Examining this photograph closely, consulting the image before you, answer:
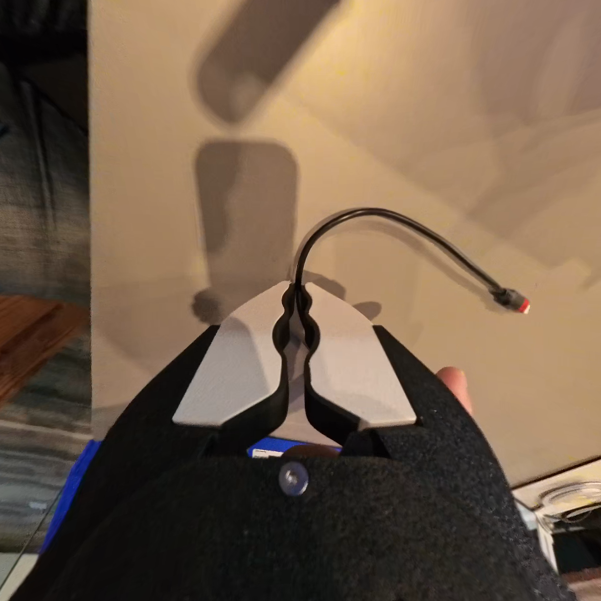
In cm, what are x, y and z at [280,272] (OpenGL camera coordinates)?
(-1.2, 1.7, -15.2)

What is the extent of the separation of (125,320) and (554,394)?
36.3 centimetres

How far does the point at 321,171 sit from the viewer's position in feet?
0.397

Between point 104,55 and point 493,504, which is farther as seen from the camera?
point 104,55

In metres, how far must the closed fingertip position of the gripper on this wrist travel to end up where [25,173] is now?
0.319

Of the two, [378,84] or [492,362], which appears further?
[492,362]

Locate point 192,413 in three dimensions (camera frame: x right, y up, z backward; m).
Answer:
(-0.028, -0.029, -0.065)

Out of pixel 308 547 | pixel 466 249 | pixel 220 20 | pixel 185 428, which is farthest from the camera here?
pixel 466 249

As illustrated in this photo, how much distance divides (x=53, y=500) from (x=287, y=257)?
11.951 feet

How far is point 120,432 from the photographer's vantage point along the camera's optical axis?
61 millimetres

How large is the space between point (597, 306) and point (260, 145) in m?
0.242

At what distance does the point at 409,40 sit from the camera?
0.096 meters

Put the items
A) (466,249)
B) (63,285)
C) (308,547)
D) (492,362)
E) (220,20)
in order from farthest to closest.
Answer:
(63,285)
(492,362)
(466,249)
(220,20)
(308,547)

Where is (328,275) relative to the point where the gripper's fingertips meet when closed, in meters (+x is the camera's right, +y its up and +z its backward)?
(0.019, 0.007, -0.010)

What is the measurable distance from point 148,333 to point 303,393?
0.430ft

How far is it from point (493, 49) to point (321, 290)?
0.380 feet

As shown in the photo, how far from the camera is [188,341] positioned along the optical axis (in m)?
0.180

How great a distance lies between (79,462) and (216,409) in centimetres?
20.2

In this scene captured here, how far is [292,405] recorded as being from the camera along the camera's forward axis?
0.229 metres

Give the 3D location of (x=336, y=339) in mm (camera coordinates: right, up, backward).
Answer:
(13, -14, -89)

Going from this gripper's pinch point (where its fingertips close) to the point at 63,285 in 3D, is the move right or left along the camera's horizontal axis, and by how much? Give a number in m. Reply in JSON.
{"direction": "left", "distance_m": 0.284}

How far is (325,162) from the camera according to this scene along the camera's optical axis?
119 millimetres

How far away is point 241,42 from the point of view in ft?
0.312

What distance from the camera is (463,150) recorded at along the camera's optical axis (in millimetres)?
118

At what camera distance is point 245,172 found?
4.72 inches

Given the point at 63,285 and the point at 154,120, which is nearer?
the point at 154,120

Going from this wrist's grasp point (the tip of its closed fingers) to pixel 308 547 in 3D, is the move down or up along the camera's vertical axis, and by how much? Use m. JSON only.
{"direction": "down", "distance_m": 0.049}
